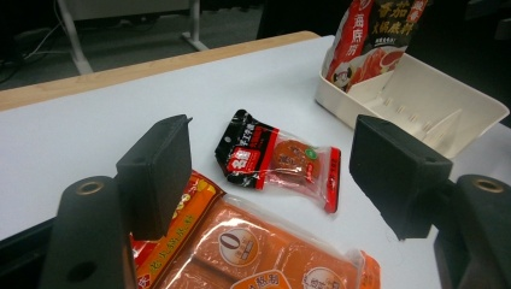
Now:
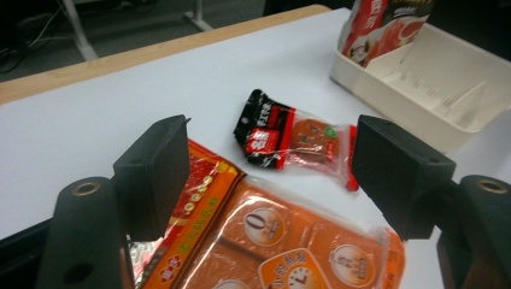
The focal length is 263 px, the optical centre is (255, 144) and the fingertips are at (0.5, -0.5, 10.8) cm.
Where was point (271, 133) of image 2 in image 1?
[253, 152]
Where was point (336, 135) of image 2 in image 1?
[317, 157]
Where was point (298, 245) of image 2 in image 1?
[271, 266]
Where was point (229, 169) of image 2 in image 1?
[208, 187]
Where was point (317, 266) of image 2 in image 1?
out of view
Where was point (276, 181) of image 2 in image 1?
[254, 201]
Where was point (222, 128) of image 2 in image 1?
[204, 146]
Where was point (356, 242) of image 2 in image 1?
[330, 265]
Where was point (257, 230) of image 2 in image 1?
[231, 250]
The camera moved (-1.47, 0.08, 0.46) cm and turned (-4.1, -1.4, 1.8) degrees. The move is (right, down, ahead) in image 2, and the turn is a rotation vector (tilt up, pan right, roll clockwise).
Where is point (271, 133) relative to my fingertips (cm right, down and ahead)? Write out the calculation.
In image 1: (253, 152)
Lens distortion: small
Corrected for the turn = (253, 152) rotated by (4.1, 1.4, -1.8) degrees = (259, 133)
Disparity in x = 259 - 271 = -12 px
Pixels from centre = 259 - 255 = 4 px
Depth = (focal length × move right - pixels from centre × move ahead) / disparity = (263 × (-1.47) - 4 × 0.46) / (-12) = (-386.61 - 1.84) / (-12) = -388.45 / (-12) = 32.4 cm
Right of the camera = (x - centre x) × depth / focal length = (271 - 255) × 32.4 / 263 = 2.0 cm
Down from the camera = (y - centre y) × depth / focal length = (133 - 144) × 32.4 / 263 = -1.4 cm
Offset = (right, down, depth) - fingertips = (2.0, -1.4, 32.4) - (0.5, -0.5, 10.8) = (1.5, -0.9, 21.6) cm
Between the fingers? no
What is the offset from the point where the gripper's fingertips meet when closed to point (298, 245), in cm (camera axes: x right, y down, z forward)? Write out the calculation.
In image 1: (271, 266)
Lens distortion: small
Corrected for the turn = (271, 266) rotated by (4.1, 1.4, -1.8) degrees = (280, 243)
Disparity in x = 280 - 298 = -18 px
Pixels from centre = 280 - 255 = 25 px
Depth = (focal length × move right - pixels from centre × move ahead) / disparity = (263 × (-1.47) - 25 × 0.46) / (-18) = (-386.61 - 11.5) / (-18) = -398.11 / (-18) = 22.1 cm
Right of the camera = (x - centre x) × depth / focal length = (298 - 255) × 22.1 / 263 = 3.6 cm
Down from the camera = (y - centre y) × depth / focal length = (245 - 144) × 22.1 / 263 = 8.5 cm
Offset = (right, down, depth) - fingertips = (3.6, 8.5, 22.1) - (0.5, -0.5, 10.8) = (3.1, 9.0, 11.3) cm
Between the fingers? no
